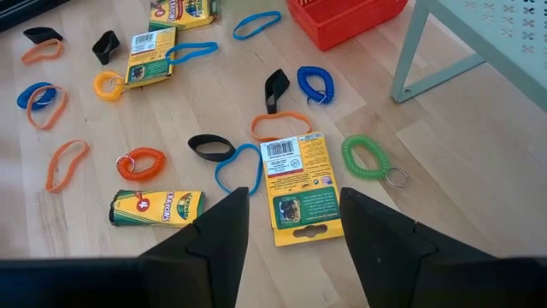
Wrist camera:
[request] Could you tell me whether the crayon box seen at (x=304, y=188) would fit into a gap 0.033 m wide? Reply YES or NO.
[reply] NO
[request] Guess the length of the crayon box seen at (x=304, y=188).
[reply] 11.1 cm
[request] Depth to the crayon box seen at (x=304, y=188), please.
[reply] 28.1 cm
